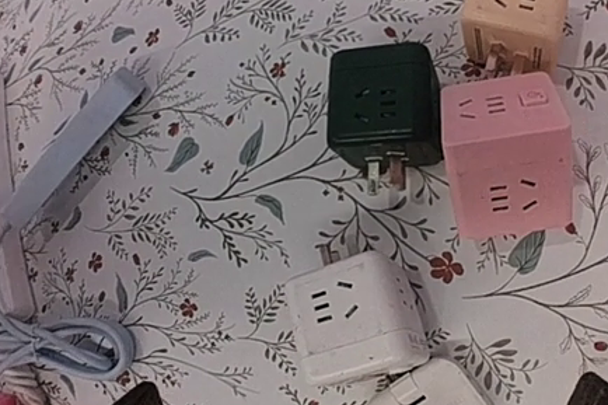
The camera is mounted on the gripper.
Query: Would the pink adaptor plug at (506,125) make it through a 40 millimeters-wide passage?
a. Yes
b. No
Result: b.
